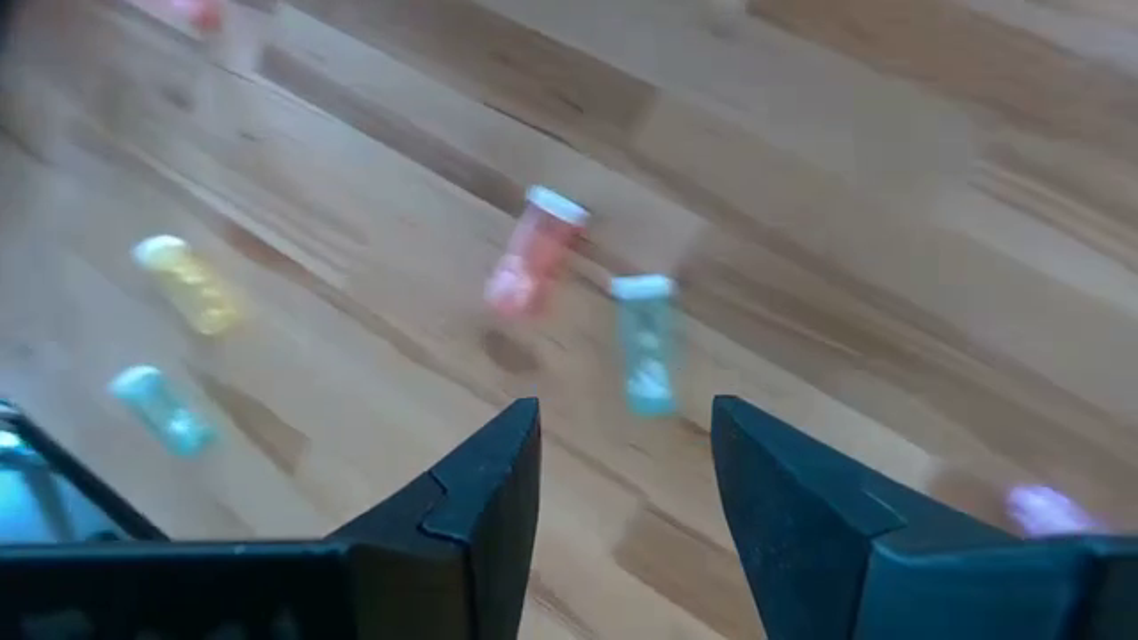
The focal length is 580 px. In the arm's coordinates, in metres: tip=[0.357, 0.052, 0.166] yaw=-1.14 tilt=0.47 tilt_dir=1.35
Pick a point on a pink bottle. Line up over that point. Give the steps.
Pink bottle: at (555, 219)
Spot straight below the gripper: (742, 334)
Offset right in the image ≈ -0.092 m
Offset up in the image ≈ 0.056 m
Image right, in the arm's axes = (cos(yaw), sin(yaw)) = (cos(-1.14), sin(-1.14)) = (0.418, -0.909)
Image up, in the arm's axes = (-sin(yaw), cos(yaw)) = (0.909, 0.418)
Move = offset right × image right + offset up × image up = -0.092 × (0.418, -0.909) + 0.056 × (0.909, 0.418) = (0.012, 0.107) m
Target = tip + move = (0.357, 0.052) + (0.012, 0.107) = (0.369, 0.159) m
Distance to move = √(0.012² + 0.107²) = 0.108 m
Lined up before the move (within 0.02 m)? 0.108 ≥ 0.02, so no
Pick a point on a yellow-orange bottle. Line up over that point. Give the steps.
Yellow-orange bottle: at (191, 285)
Spot straight below the gripper: (742, 334)
Offset right in the image ≈ -0.337 m
Offset up in the image ≈ 0.021 m
Image right, in the arm's axes = (cos(yaw), sin(yaw)) = (cos(-1.14), sin(-1.14)) = (0.418, -0.909)
Image up, in the arm's axes = (-sin(yaw), cos(yaw)) = (0.909, 0.418)
Move = offset right × image right + offset up × image up = -0.337 × (0.418, -0.909) + 0.021 × (0.909, 0.418) = (-0.122, 0.315) m
Target = tip + move = (0.357, 0.052) + (-0.122, 0.315) = (0.235, 0.367) m
Distance to move = √((-0.122)² + 0.315²) = 0.338 m
Lined up before the move (within 0.02 m)? 0.338 ≥ 0.02, so no
